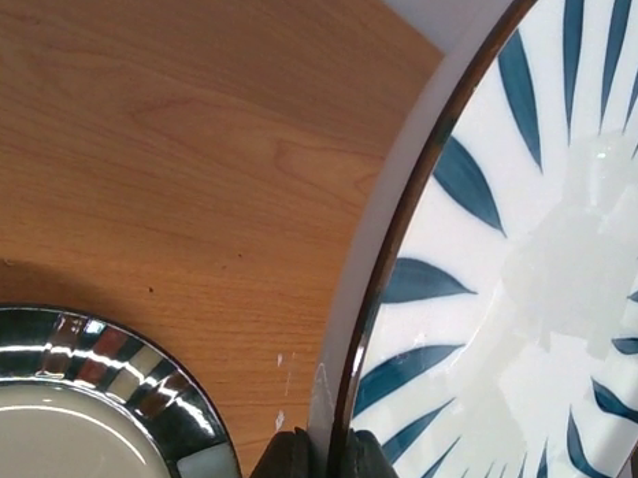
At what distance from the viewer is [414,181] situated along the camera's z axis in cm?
7.4

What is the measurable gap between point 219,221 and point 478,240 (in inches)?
9.15

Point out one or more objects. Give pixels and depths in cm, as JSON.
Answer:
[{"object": "table", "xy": [158, 117], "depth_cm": 30.9}, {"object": "striped plate", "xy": [567, 281], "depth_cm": 15.1}, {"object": "beige plate", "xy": [117, 355], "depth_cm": 24.1}]

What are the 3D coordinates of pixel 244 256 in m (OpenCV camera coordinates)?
(-0.047, 0.011, 0.339)

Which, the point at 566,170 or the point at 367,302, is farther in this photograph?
the point at 566,170

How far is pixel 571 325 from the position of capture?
160 mm

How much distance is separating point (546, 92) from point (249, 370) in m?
0.256

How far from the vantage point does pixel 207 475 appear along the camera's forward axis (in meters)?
0.264

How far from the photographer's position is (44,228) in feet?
0.820

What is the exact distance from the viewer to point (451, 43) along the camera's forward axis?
1.978 feet

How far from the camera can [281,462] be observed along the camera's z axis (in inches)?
2.99

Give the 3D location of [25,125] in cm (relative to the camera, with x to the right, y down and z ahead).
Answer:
(-13.8, -5.3, 25.2)

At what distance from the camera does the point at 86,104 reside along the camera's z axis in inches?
10.92

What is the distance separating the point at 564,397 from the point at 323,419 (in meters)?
0.123

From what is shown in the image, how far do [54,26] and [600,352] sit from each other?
28.6 cm

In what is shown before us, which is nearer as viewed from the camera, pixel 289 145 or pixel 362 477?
pixel 362 477

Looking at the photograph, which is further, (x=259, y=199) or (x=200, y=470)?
(x=259, y=199)

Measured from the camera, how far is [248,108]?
0.364 m
